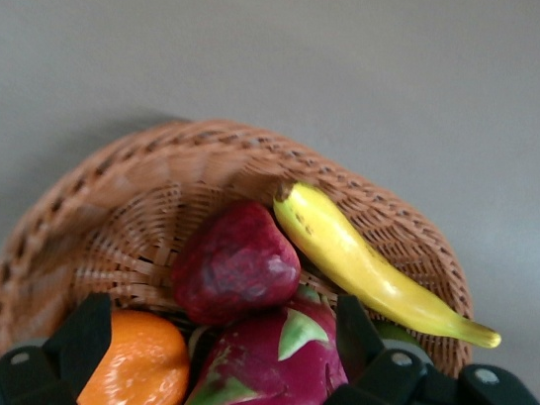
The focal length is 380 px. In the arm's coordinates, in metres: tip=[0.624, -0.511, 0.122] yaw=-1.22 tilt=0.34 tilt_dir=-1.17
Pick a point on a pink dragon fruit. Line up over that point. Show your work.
Pink dragon fruit: at (274, 355)
Spot straight below the gripper: (193, 272)
Offset right in the image ≈ 0.036 m
Offset up in the image ≈ -0.041 m
Image right, in the arm's axes = (cos(yaw), sin(yaw)) = (cos(-1.22), sin(-1.22)) = (0.344, -0.939)
Image up, in the arm's axes = (-sin(yaw), cos(yaw)) = (0.939, 0.344)
Move = offset right · image right + offset up · image up = 0.036 · (0.344, -0.939) + (-0.041) · (0.939, 0.344) = (-0.026, -0.048) m
New position = tip + move = (0.624, -0.511) + (-0.026, -0.048) = (0.598, -0.559) m
Distance to move = √((-0.026)² + (-0.048)²) = 0.055 m
Lined up before moving (within 0.02 m)? 0.055 ≥ 0.02, so no
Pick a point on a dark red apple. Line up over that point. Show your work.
Dark red apple: at (234, 261)
Spot straight below the gripper: (193, 272)
Offset right in the image ≈ 0.022 m
Offset up in the image ≈ 0.007 m
Image right, in the arm's axes = (cos(yaw), sin(yaw)) = (cos(-1.22), sin(-1.22)) = (0.344, -0.939)
Image up, in the arm's axes = (-sin(yaw), cos(yaw)) = (0.939, 0.344)
Move = offset right · image right + offset up · image up = 0.022 · (0.344, -0.939) + 0.007 · (0.939, 0.344) = (0.014, -0.018) m
New position = tip + move = (0.624, -0.511) + (0.014, -0.018) = (0.638, -0.529) m
Distance to move = √(0.014² + (-0.018)²) = 0.023 m
Lined up before moving (within 0.02 m)? 0.023 ≥ 0.02, so no
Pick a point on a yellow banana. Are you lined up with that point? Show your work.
Yellow banana: at (363, 266)
Spot straight below the gripper: (193, 272)
Offset right in the image ≈ 0.114 m
Offset up in the image ≈ -0.010 m
Image right, in the arm's axes = (cos(yaw), sin(yaw)) = (cos(-1.22), sin(-1.22)) = (0.344, -0.939)
Image up, in the arm's axes = (-sin(yaw), cos(yaw)) = (0.939, 0.344)
Move = offset right · image right + offset up · image up = 0.114 · (0.344, -0.939) + (-0.010) · (0.939, 0.344) = (0.030, -0.110) m
New position = tip + move = (0.624, -0.511) + (0.030, -0.110) = (0.654, -0.621) m
Distance to move = √(0.030² + (-0.110)²) = 0.114 m
Lined up (within 0.02 m)? 0.114 ≥ 0.02, so no
